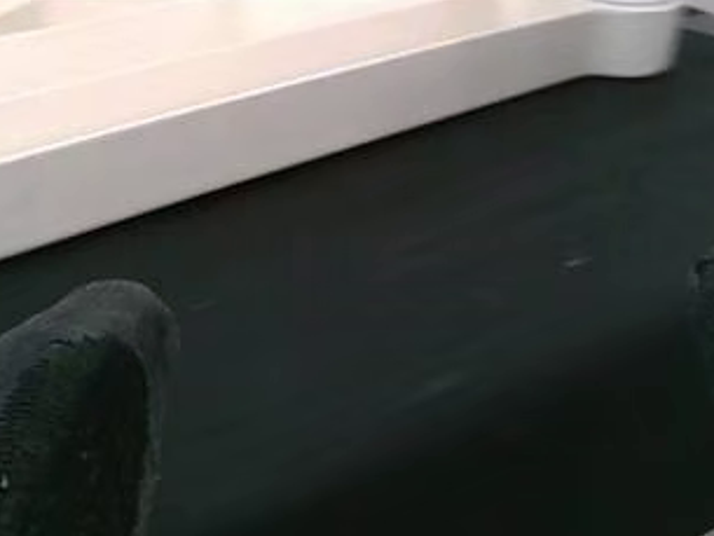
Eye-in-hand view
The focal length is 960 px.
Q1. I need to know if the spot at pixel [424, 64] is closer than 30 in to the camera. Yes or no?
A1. Yes

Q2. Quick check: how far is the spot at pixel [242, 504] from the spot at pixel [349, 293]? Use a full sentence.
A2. Going straight from the spot at pixel [242, 504] to the spot at pixel [349, 293] covers 3.7 in.

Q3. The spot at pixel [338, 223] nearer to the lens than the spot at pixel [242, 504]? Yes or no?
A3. No

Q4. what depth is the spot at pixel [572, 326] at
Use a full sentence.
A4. The depth of the spot at pixel [572, 326] is 12.4 in.

